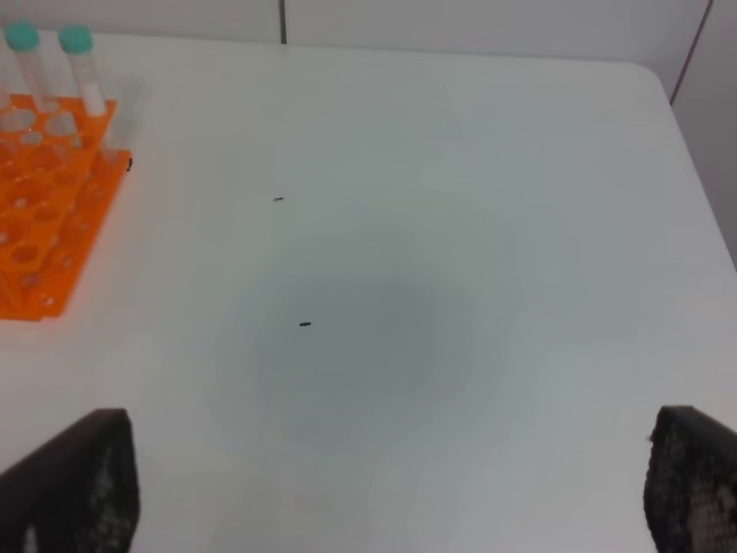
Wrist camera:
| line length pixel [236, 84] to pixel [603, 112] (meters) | 0.341 |
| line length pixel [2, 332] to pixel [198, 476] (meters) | 0.172 |
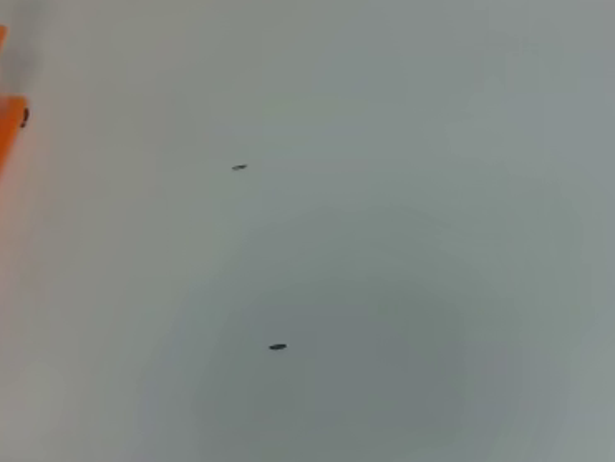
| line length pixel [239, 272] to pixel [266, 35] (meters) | 0.200 |
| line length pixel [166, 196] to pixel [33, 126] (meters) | 0.095 |
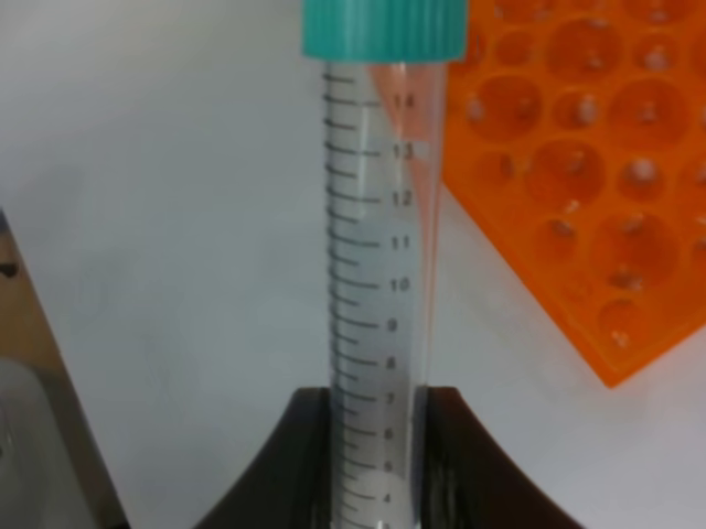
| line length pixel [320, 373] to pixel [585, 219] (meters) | 0.138 |
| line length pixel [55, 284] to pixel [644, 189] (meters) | 0.299 |
